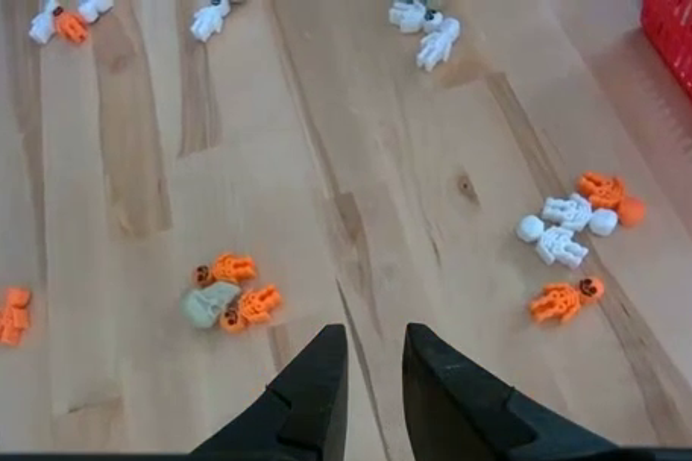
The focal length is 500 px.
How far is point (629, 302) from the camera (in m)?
0.238
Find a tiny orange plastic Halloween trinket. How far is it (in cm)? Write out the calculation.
Pixel: (563, 296)
Edge pixels: (529, 307), (601, 296)
Size in pixels = √((601 − 529)² + (307 − 296)²) = 73 px
Actual size ≈ 3.3 cm
Distance from the camera = focal length × actual size / size in pixels = 500 × 3.3 / 73 = 22.6 cm
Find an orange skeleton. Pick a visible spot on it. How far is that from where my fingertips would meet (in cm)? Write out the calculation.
Where the fingertips would meet: pixel (384, 355), depth ≈ 10.9 cm
Orange skeleton: pixel (251, 311), depth ≈ 26.2 cm
Forward = object depth − fingertip depth = 26.2 − 10.9 = 15.3 cm
Right of the fingertips ≈ -5.6 cm
Down from the fingertips ≈ 0.3 cm
Total distance = √(forward² + right² + down²) = √(15.3² + (-5.6)² + 0.3²) = 16.3 cm
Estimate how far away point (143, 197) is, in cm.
31.5
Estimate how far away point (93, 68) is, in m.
0.365
